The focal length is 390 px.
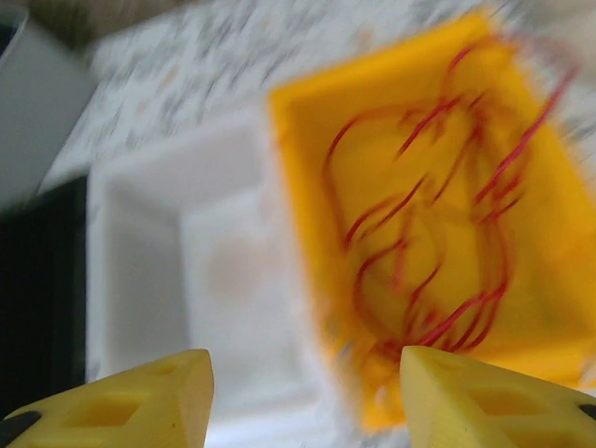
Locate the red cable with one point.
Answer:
[402, 243]

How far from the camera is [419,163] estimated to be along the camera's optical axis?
0.823 ft

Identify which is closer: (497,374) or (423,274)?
(497,374)

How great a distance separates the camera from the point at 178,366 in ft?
0.27

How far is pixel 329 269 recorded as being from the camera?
185mm

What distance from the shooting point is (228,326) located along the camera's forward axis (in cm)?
26.2

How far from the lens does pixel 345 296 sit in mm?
197

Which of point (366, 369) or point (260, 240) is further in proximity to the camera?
point (260, 240)

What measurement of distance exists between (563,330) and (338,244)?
0.12 metres

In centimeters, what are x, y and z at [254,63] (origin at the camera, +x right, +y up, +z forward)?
(-3.7, 13.7, 32.6)

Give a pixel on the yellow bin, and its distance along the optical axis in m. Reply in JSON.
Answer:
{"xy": [298, 209], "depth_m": 0.185}

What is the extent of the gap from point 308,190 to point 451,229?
0.318 ft

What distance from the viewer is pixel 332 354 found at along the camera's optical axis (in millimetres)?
166

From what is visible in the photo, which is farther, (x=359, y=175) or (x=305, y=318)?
(x=359, y=175)

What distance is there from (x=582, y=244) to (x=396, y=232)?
106mm

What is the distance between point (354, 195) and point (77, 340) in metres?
0.18

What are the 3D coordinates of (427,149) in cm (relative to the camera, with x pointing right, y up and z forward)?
(8.5, 4.9, 25.1)

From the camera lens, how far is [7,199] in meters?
0.34

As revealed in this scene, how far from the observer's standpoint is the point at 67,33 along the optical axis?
1.372ft
